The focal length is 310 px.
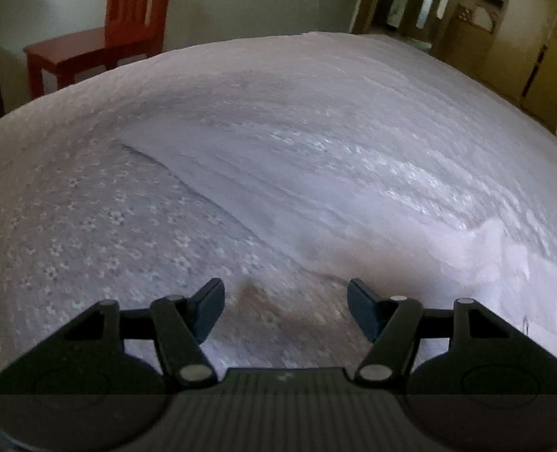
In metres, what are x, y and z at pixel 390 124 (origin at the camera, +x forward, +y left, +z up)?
(0.465, -0.184, 0.167)

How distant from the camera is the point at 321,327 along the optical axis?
0.21 m

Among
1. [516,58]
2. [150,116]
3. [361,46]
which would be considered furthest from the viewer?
[516,58]

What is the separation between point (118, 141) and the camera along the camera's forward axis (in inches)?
12.13

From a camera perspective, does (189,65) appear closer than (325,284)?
No

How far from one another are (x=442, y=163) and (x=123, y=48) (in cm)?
94.9

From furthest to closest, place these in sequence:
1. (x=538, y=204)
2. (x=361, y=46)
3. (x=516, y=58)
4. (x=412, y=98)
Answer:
(x=516, y=58) → (x=361, y=46) → (x=412, y=98) → (x=538, y=204)

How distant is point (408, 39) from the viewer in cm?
268.0

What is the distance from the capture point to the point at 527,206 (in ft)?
1.31

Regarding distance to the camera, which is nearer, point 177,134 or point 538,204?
point 177,134

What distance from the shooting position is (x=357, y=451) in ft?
0.13

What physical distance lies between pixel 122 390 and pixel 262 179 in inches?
10.56

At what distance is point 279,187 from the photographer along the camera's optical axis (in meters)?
0.30

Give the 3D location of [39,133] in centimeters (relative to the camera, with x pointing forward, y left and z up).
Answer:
(29.5, 31.0, 11.5)

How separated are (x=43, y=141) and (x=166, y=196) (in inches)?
7.93

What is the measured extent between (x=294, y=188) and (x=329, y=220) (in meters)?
0.05

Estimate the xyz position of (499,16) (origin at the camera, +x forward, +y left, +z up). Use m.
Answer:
(1.679, -1.931, 1.809)

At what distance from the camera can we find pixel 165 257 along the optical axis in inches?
8.80

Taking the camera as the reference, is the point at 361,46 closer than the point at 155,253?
No

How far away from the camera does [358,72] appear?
2.089ft

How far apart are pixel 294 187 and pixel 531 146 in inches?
32.70

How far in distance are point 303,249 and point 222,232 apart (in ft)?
0.22

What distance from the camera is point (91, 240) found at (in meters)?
0.22
